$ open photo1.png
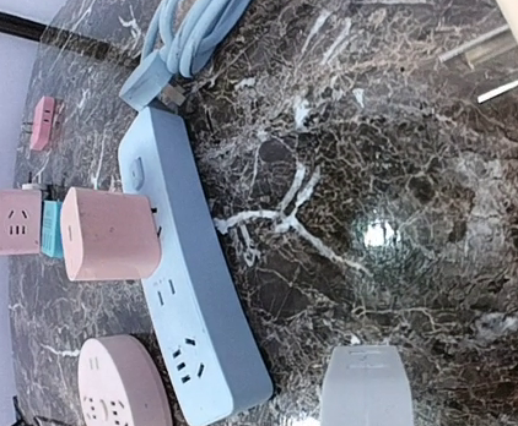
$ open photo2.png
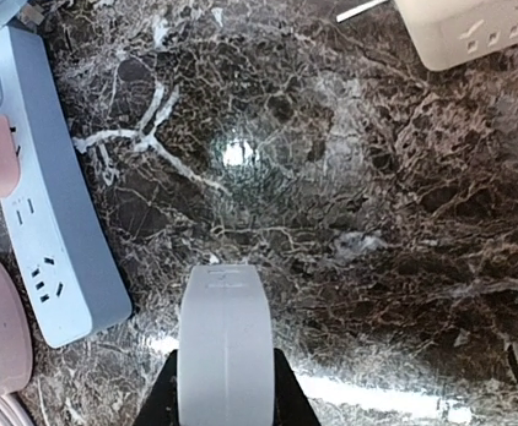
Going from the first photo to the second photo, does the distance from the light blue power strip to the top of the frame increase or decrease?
decrease
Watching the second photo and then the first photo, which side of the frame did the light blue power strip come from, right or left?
left
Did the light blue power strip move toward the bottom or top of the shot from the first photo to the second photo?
top
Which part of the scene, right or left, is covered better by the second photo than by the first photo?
right
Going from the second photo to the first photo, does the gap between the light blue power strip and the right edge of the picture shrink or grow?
shrink
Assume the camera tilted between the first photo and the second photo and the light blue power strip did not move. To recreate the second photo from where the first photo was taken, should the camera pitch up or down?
down
